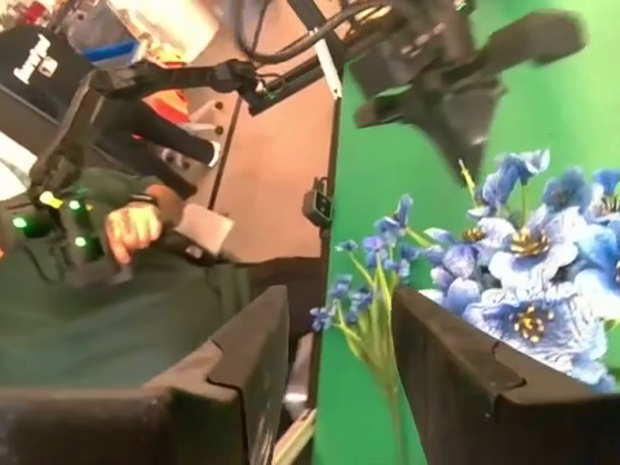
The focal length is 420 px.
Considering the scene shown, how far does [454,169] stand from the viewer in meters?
0.35

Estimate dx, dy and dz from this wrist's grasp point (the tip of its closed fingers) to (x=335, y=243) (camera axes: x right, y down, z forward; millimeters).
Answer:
(32, -1, 561)

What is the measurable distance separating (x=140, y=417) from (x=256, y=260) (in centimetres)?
210.9

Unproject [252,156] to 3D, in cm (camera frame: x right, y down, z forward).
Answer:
(-37.4, -49.0, 270.4)

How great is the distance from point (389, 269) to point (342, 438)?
0.21 meters

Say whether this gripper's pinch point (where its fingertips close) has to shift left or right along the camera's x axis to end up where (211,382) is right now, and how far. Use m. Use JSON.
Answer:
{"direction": "left", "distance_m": 0.022}

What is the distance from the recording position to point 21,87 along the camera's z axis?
70.21 inches

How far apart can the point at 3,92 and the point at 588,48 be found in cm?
203.1

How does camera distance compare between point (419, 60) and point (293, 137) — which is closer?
point (419, 60)

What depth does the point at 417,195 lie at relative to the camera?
616 mm

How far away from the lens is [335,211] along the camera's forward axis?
27.94 inches

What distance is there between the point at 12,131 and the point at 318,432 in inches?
74.25

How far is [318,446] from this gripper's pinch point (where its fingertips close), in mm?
468

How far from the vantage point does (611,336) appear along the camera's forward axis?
1.275ft

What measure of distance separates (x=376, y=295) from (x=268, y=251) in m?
1.61

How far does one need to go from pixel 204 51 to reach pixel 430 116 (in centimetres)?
417.0

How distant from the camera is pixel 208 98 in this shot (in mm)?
3479

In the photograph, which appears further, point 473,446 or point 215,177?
point 215,177

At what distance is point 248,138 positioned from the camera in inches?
112.99

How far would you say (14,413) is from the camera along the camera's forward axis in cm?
3.4

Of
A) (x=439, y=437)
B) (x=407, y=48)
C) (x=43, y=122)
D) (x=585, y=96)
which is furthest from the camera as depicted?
(x=43, y=122)

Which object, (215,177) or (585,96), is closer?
(585,96)

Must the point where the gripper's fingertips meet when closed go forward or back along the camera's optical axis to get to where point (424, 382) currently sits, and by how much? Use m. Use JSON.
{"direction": "back", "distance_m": 0.027}

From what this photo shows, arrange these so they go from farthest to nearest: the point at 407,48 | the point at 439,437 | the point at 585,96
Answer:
the point at 585,96
the point at 407,48
the point at 439,437

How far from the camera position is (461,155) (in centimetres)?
34.5

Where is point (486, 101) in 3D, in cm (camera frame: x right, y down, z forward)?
(13.6, -10.1, 32.4)

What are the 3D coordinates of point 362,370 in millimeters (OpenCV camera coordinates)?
(66, 173, 526)
